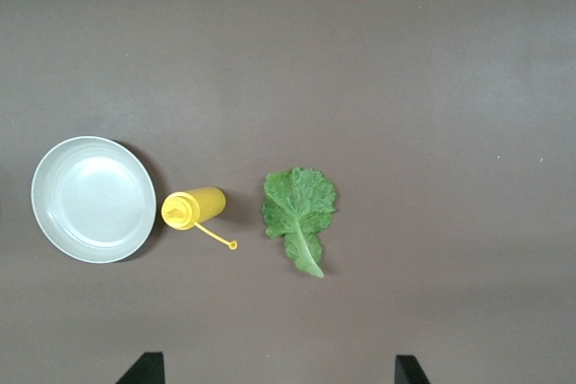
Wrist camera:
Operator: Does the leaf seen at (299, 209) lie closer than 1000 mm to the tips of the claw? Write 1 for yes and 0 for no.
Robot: 1
